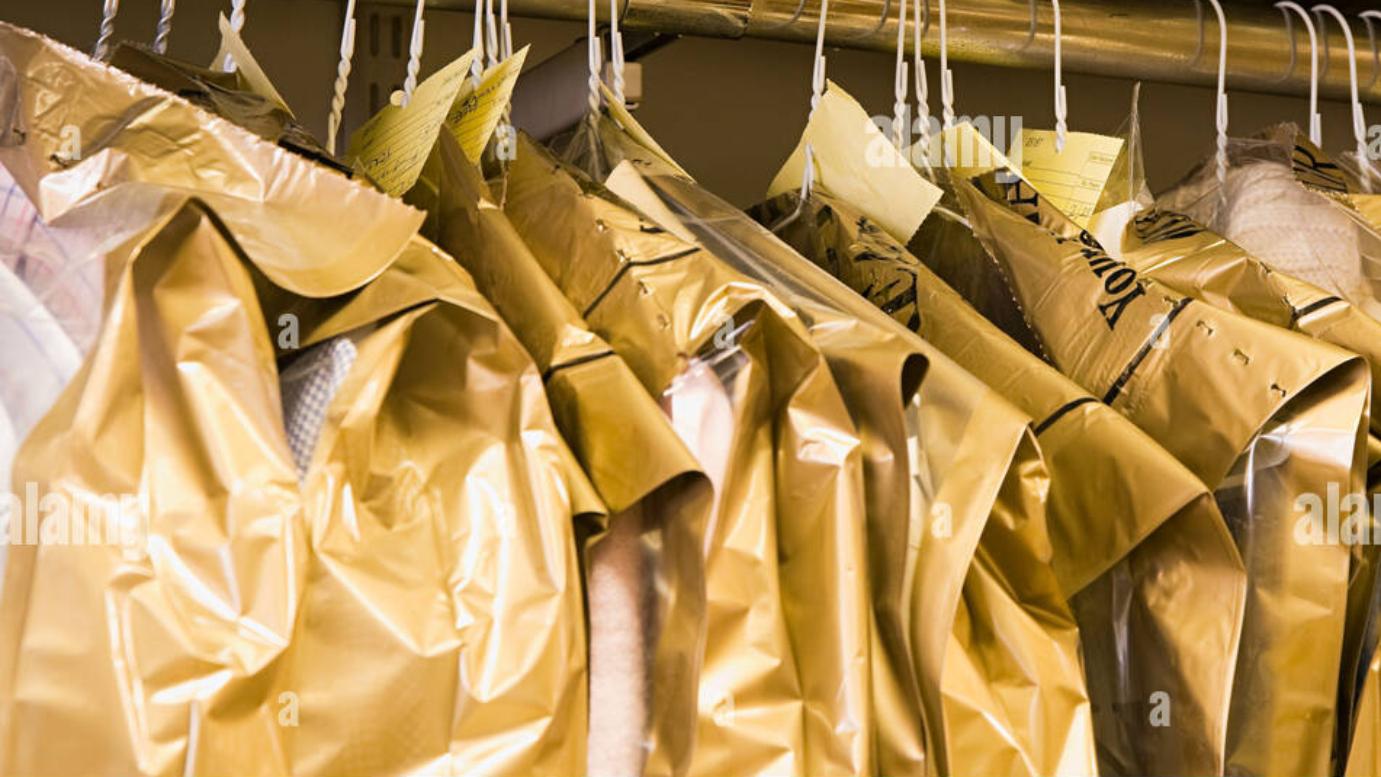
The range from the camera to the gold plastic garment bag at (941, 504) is 1.162 m.
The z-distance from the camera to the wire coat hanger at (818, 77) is 1.398 m.
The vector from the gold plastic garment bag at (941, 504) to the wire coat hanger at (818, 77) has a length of 0.312 m.
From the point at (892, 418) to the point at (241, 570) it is 0.279 m.
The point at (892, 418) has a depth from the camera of 1.169 m.
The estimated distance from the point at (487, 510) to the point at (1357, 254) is 0.520 m.
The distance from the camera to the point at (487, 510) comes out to 1.115 m.
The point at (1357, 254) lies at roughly 1.425 m from the camera.
